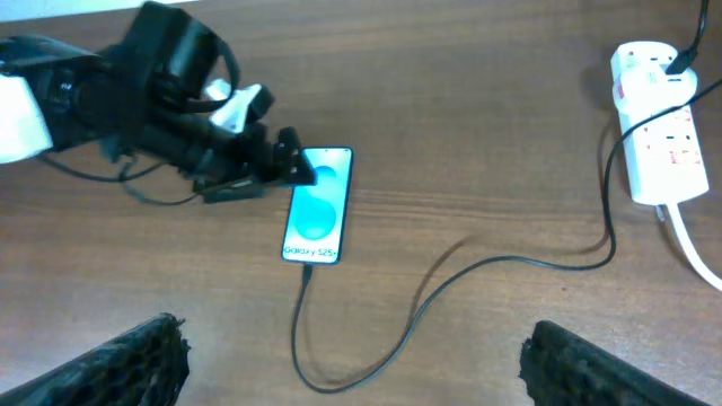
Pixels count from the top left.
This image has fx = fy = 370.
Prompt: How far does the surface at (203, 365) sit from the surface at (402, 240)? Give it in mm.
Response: 281

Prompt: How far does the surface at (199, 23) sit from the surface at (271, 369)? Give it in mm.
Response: 364

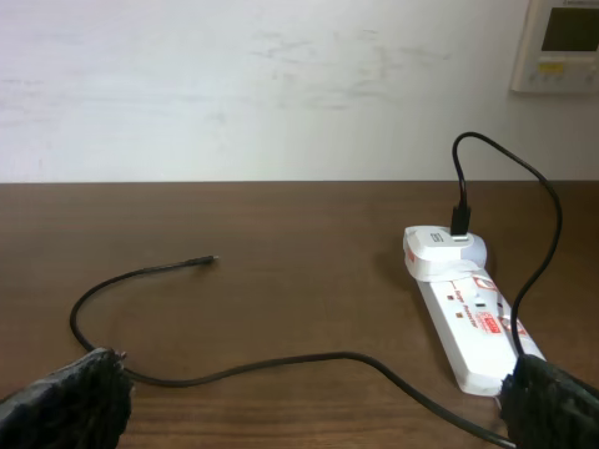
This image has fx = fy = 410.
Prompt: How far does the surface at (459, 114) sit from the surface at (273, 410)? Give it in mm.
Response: 486

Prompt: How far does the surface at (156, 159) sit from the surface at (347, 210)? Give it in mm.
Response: 293

